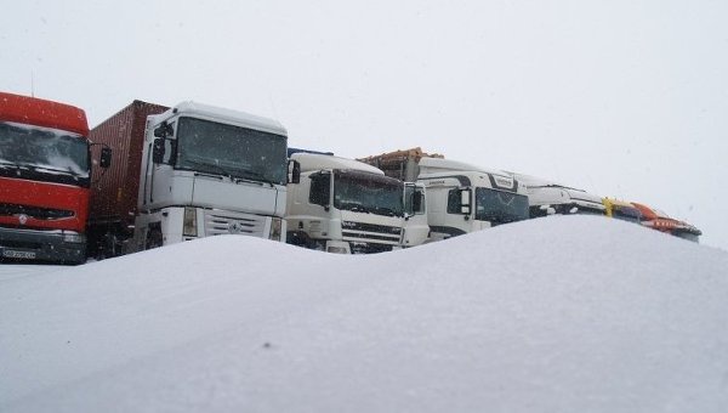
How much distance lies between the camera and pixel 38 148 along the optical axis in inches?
333

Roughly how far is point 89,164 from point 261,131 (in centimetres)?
319

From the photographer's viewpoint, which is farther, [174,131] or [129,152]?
[129,152]

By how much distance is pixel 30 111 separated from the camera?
856 centimetres

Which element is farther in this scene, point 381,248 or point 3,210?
point 381,248

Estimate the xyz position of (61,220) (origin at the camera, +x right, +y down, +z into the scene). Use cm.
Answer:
(-510, 23, 852)

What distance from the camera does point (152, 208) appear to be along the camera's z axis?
8570 mm

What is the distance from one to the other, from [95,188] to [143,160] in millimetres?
2816

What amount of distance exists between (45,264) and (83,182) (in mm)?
1534

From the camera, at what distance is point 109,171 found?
10484 millimetres

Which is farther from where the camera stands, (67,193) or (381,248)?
(381,248)

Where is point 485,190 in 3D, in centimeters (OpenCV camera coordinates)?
(274, -37, 1135)

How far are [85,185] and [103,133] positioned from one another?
131 inches

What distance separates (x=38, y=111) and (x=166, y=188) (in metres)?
2.89

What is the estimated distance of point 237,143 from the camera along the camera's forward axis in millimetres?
8289

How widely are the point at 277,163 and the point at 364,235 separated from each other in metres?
2.35

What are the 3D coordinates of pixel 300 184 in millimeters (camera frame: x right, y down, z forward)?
(-1283, -452, 10188)

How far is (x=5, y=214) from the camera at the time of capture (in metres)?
8.14

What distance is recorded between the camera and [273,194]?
8586 millimetres

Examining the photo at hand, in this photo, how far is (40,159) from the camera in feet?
27.7

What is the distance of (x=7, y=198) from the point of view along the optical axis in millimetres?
8133
